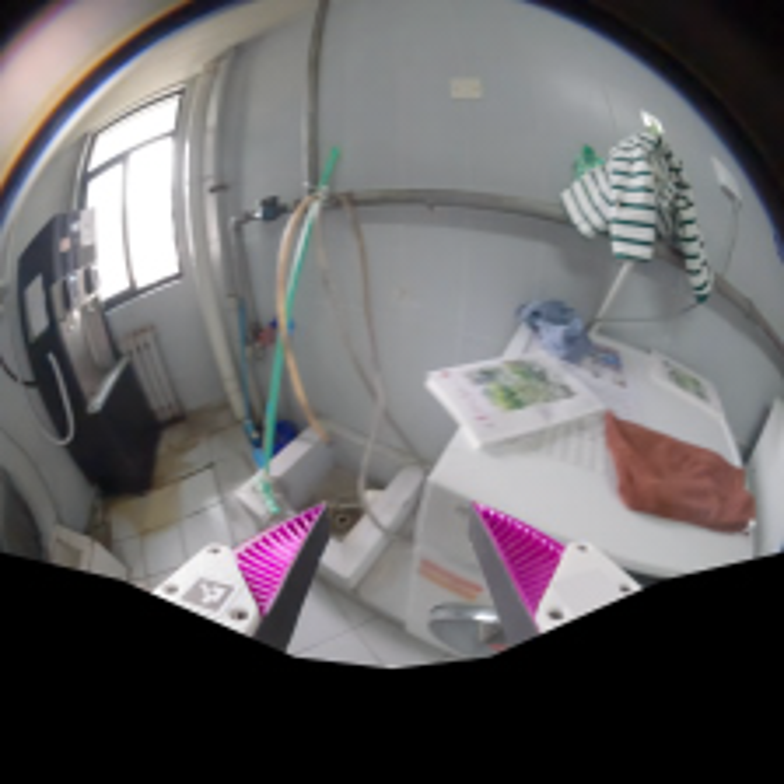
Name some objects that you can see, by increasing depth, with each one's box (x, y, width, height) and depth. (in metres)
1. blue cloth: [518, 301, 74, 63], 0.540 m
2. white radiator: [119, 326, 63, 98], 1.476 m

